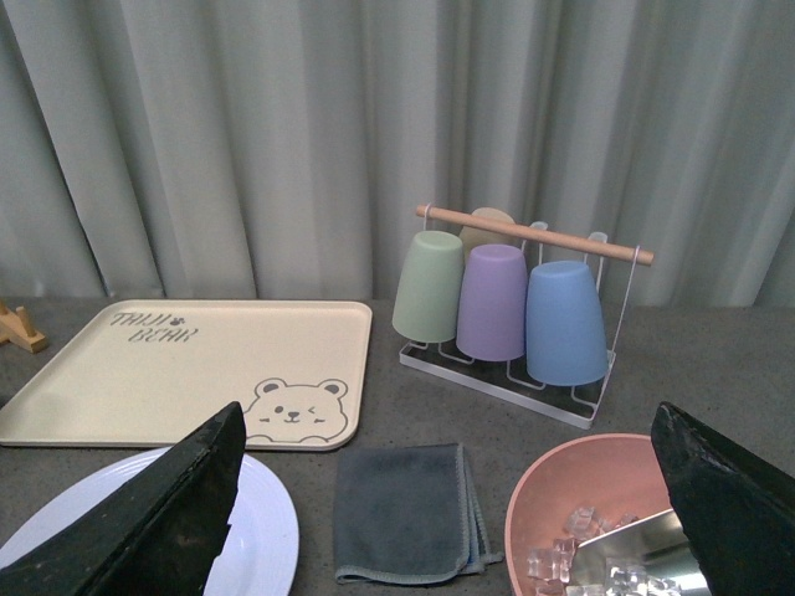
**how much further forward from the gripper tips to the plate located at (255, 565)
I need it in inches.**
6in

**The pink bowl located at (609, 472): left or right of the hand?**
Right

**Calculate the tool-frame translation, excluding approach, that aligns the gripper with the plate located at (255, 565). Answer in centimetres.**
Left: 11cm, down: 28cm

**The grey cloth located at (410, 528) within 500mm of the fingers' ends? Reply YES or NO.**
YES

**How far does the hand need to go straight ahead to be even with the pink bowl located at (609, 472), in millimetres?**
185mm

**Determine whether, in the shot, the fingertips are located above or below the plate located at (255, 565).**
Above

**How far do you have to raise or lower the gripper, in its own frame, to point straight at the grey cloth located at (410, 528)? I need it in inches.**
Down: 12in

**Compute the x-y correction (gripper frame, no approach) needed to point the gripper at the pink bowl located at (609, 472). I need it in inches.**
Right: 6in, down: 9in

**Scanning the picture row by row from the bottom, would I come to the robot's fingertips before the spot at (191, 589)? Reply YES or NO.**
NO

